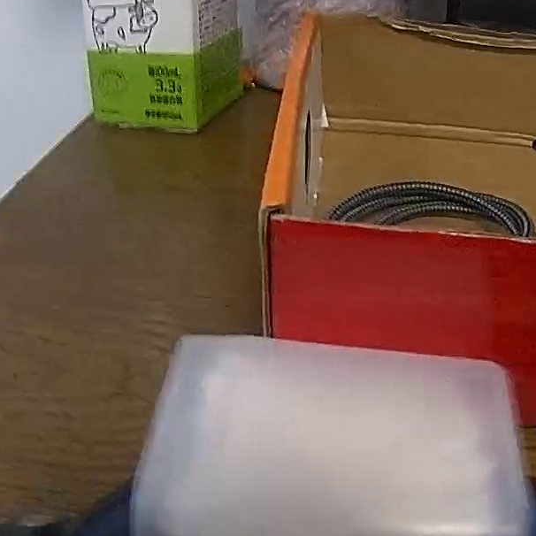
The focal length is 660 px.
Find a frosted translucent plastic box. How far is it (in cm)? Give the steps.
Position in the image: (331, 475)
Edges: (138, 462), (529, 498)
Apparent span = √((529 − 138)² + (498 − 462)²) = 393 px
True span ≈ 8.2 cm
Depth = focal length × true span ÷ apparent span = 660 × 8.2 ÷ 393 = 13.8 cm
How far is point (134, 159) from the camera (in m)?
0.34
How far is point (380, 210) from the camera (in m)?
0.29
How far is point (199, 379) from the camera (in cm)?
15.0
